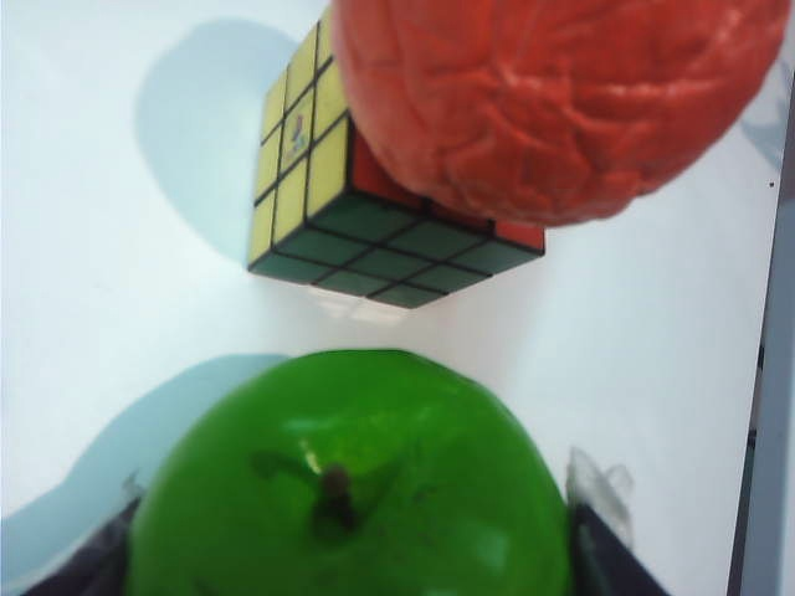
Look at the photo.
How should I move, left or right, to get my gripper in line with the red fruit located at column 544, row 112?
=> right
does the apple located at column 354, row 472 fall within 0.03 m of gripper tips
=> yes
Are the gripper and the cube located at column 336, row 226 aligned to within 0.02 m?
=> no
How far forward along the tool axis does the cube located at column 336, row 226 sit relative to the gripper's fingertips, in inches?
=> about 2.0 in
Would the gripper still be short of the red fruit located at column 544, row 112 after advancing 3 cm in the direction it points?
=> no
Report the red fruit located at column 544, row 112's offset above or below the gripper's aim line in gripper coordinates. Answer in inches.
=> 2.6 in up
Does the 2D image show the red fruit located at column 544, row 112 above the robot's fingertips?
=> yes
